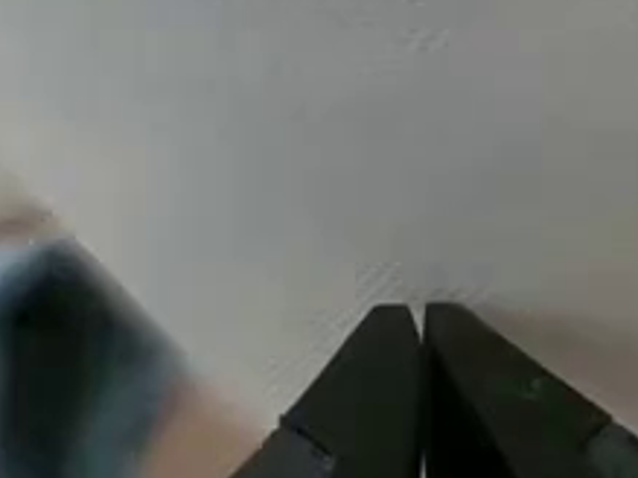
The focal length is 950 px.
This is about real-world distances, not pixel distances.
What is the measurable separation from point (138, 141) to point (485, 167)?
0.043 metres

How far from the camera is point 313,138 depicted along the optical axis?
10.9 centimetres

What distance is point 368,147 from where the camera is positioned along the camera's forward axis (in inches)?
4.22

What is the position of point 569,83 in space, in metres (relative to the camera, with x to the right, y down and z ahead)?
(0.026, -0.016, 0.096)

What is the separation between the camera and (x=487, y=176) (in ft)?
0.347

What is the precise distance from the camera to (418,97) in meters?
0.102

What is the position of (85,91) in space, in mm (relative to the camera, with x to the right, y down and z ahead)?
(-28, -18, 114)

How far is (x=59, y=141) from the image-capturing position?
121 mm

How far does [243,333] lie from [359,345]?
4.3 cm

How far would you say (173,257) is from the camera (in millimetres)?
127

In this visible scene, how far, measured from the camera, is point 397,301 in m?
0.121

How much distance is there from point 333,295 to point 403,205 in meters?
0.018

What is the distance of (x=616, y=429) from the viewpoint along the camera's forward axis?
7.4 cm

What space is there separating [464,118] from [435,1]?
1.4cm

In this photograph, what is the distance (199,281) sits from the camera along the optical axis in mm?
129

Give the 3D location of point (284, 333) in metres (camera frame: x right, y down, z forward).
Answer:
(-0.005, 0.013, 0.130)
